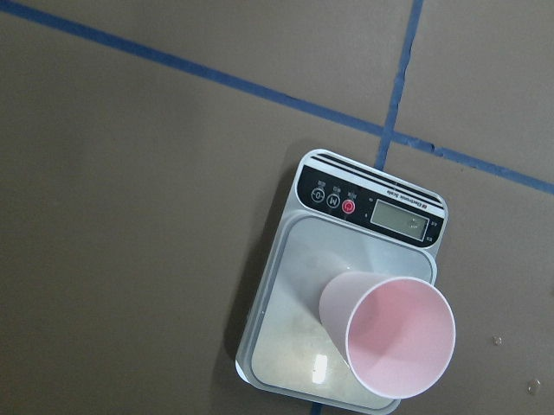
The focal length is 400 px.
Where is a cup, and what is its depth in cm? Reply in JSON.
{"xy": [395, 362], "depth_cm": 29.0}
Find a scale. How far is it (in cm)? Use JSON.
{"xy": [352, 218], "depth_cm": 34.1}
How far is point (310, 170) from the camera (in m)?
0.332
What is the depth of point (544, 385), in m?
0.408
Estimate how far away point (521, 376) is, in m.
0.403
